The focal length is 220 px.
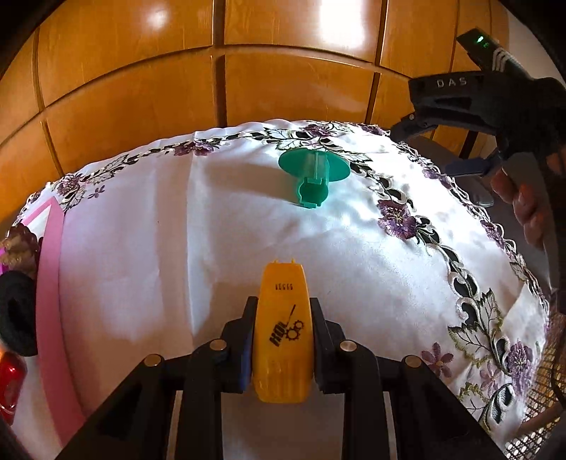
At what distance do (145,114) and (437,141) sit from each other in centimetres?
96.0

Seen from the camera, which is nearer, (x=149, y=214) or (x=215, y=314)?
(x=215, y=314)

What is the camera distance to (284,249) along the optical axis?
155 millimetres

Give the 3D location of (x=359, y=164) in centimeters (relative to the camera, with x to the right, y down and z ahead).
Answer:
(10.5, -11.1, 26.3)

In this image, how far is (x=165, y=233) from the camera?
0.153m

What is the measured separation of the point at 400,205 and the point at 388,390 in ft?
0.645

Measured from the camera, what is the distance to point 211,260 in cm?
14.1

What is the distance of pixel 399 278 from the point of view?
0.467 ft

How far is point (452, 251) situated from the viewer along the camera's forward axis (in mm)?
165

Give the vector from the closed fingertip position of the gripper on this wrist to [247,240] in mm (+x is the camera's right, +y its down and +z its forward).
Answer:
(-24, -40, 27)

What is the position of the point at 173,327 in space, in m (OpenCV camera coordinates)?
(-0.061, 0.045, 0.106)

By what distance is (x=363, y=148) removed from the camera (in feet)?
1.000

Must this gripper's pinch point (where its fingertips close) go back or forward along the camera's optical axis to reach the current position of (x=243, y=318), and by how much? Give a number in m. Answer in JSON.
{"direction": "back", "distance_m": 0.038}

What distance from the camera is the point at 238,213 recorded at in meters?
0.177

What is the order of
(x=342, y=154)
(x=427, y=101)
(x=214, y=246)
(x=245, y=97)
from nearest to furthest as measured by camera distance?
1. (x=427, y=101)
2. (x=214, y=246)
3. (x=342, y=154)
4. (x=245, y=97)

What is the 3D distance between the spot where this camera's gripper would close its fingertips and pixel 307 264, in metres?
0.034

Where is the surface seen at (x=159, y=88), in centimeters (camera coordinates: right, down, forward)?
(-21.7, -28.4, 26.5)

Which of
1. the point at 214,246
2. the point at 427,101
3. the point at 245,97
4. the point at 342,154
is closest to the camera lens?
the point at 427,101

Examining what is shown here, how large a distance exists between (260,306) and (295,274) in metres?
0.026

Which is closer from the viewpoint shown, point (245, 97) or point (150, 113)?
point (150, 113)

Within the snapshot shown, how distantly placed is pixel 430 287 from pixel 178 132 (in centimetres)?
45.4

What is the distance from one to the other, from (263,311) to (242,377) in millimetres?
31

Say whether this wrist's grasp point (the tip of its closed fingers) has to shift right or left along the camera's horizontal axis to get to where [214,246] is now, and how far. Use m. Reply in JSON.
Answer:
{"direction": "left", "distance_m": 0.047}

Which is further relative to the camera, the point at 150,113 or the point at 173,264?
the point at 150,113

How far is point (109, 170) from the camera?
228mm

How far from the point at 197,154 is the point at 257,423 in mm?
281

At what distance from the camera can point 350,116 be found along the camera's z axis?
45.7cm
